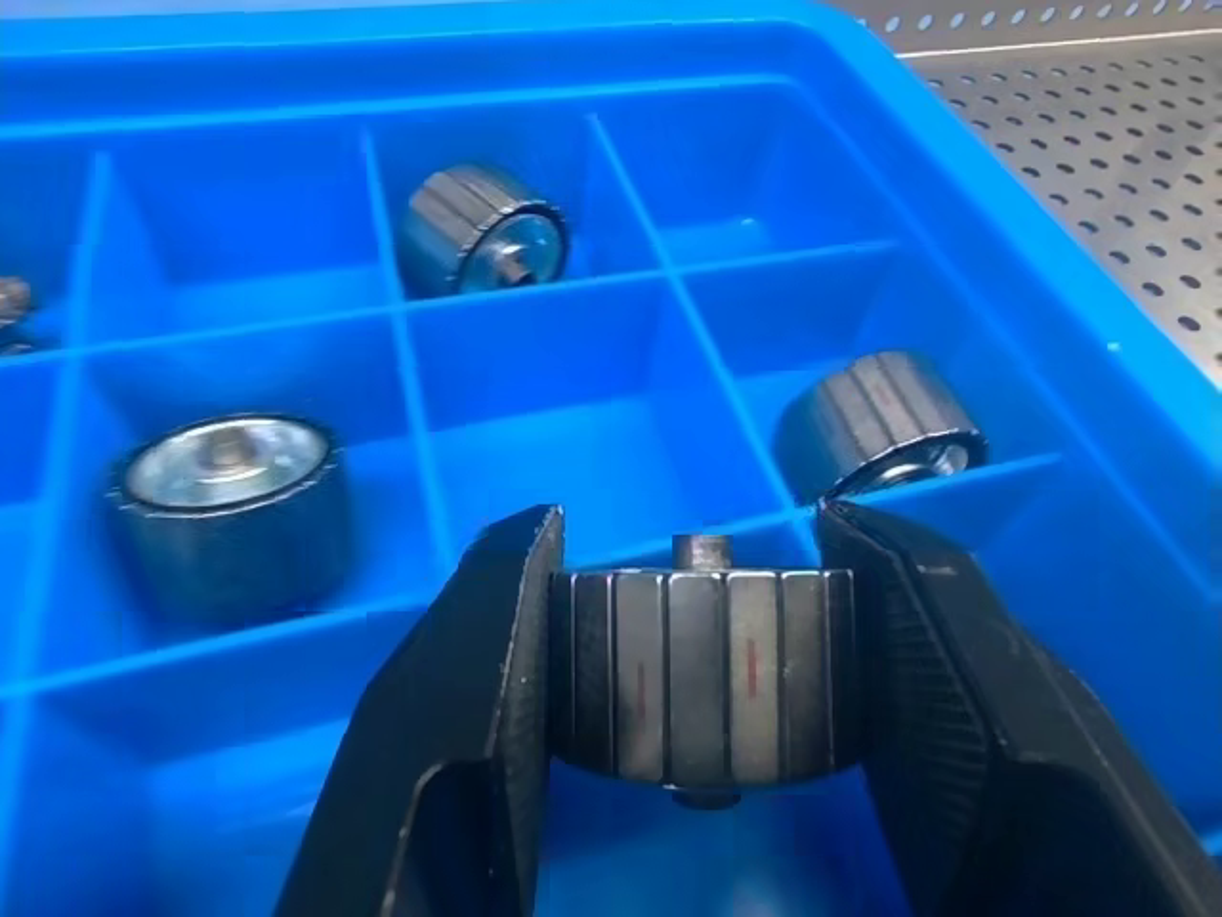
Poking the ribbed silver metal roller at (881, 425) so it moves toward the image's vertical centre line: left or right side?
right
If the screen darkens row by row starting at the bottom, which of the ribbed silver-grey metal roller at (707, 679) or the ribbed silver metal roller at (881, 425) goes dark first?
the ribbed silver-grey metal roller
